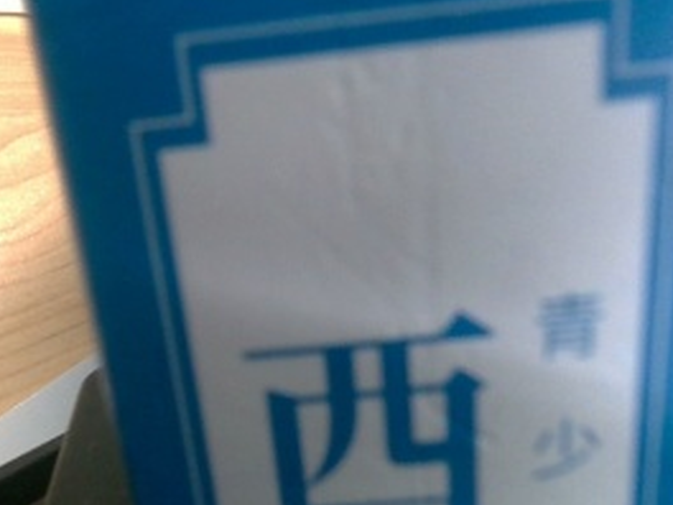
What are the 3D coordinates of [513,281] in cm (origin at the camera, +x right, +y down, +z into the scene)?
(1.3, 0.2, 4.2)

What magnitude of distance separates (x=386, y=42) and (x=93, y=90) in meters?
0.02

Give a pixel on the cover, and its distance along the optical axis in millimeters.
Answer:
(396, 271), 41 millimeters

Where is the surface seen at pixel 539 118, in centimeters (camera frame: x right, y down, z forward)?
(1.4, -0.9, 3.9)

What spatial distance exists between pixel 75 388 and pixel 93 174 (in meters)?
0.13

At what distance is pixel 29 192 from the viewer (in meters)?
0.16

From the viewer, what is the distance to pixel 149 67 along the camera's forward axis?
0.118 ft

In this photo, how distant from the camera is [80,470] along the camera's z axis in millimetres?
60

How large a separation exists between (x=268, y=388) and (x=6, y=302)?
0.13 m

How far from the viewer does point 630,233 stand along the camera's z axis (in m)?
0.04

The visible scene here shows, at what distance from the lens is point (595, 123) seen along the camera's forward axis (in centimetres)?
4.0

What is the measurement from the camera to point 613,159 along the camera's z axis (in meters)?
0.04

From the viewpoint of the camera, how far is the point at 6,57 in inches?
7.19

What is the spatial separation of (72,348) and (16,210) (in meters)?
0.05

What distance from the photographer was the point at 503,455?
0.05 m
